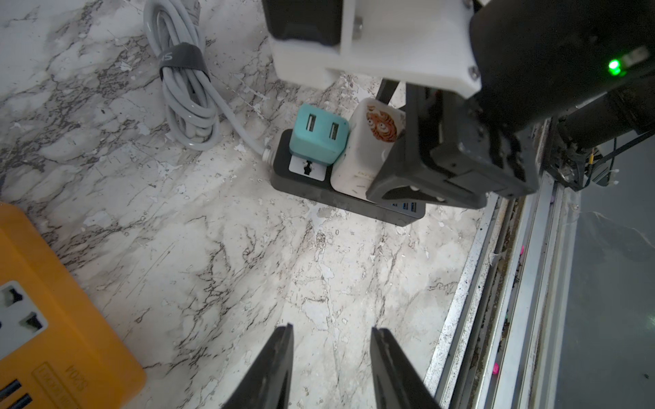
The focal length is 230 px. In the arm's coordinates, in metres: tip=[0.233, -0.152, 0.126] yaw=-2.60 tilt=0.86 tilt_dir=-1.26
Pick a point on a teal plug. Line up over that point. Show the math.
Teal plug: pixel (319, 137)
Going straight down, the gripper lands at: (296, 318)
Offset right in the image ≈ 0.002 m
Offset up in the image ≈ 0.117 m
Image right, in the arm's axes = (cos(yaw), sin(yaw)) = (cos(-2.60), sin(-2.60)) = (-0.857, -0.516)
Image up, in the arm's axes = (-sin(yaw), cos(yaw)) = (0.516, -0.857)
Move = offset right * image right + offset up * image up = 0.002 * (-0.857, -0.516) + 0.117 * (0.516, -0.857) = (0.059, -0.101) m
New position = tip + move = (0.233, -0.152) + (0.059, -0.101) = (0.292, -0.253) m
Length of the move = sqrt(0.059^2 + (-0.101)^2) = 0.117 m
Lined up to begin with (within 0.02 m)? 0.117 >= 0.02, so no
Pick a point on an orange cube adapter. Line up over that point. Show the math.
Orange cube adapter: pixel (69, 365)
Going straight down, the gripper lands at: (296, 318)
Offset right in the image ≈ -0.134 m
Offset up in the image ≈ -0.019 m
Image right, in the arm's axes = (cos(yaw), sin(yaw)) = (cos(-2.60), sin(-2.60)) = (-0.857, -0.516)
Image up, in the arm's axes = (-sin(yaw), cos(yaw)) = (0.516, -0.857)
Move = offset right * image right + offset up * image up = -0.134 * (-0.857, -0.516) + (-0.019) * (0.516, -0.857) = (0.105, 0.085) m
New position = tip + move = (0.233, -0.152) + (0.105, 0.085) = (0.338, -0.067) m
Length of the move = sqrt(0.105^2 + 0.085^2) = 0.135 m
Lined up to begin with (within 0.02 m)? 0.135 >= 0.02, so no
